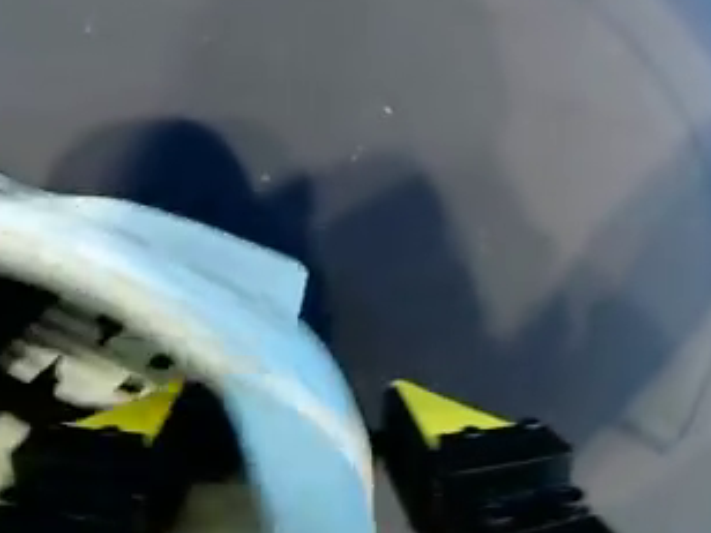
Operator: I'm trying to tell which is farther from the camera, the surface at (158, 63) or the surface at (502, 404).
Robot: surface at (502, 404)
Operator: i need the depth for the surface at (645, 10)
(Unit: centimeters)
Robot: 21.5
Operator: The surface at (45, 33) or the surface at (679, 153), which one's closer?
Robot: surface at (45, 33)
